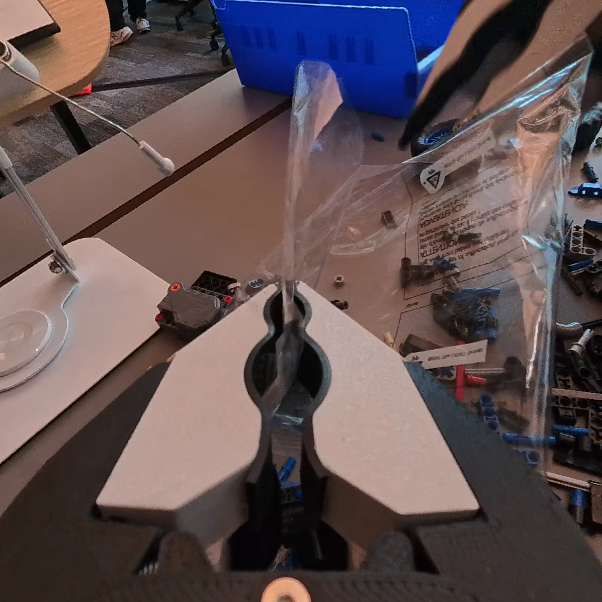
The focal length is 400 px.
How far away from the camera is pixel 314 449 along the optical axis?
7.2 cm

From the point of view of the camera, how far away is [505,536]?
59mm

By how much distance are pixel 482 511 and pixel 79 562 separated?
0.201ft

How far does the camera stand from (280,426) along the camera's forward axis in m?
0.23

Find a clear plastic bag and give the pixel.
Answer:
(483, 222)

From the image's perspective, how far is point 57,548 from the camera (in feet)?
0.18

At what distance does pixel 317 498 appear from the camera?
7.0 centimetres

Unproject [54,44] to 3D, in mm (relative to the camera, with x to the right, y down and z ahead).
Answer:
(-133, -136, 222)

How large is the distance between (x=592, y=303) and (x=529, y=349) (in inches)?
6.01

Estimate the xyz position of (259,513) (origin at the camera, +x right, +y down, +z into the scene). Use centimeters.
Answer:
(-2.1, 10.9, 19.6)

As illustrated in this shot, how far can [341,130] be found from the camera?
157 millimetres

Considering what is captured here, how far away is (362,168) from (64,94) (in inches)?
10.08

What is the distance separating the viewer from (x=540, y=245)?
0.13 meters

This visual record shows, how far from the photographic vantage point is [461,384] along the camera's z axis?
0.533ft
